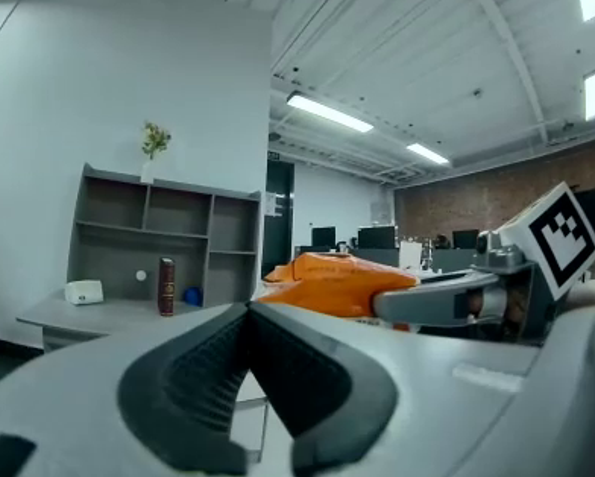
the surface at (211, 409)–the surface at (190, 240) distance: 1.14m.
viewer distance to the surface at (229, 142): 1.22m.
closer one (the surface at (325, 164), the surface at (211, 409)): The surface at (211, 409).
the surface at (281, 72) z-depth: 2.17m.
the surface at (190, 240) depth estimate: 1.09m.
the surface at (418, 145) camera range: 3.40m.
